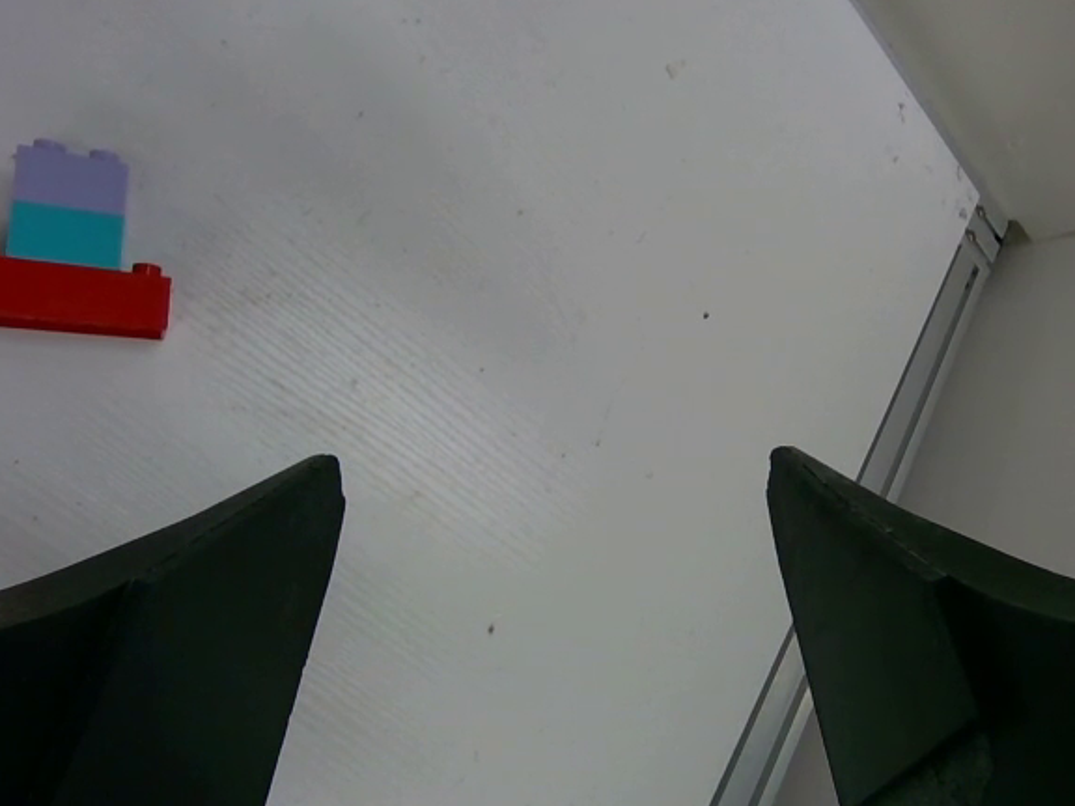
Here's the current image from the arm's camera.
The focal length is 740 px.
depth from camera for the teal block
242 mm
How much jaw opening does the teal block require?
18 mm
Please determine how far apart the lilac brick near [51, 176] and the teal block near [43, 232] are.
19 mm
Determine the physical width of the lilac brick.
19 mm
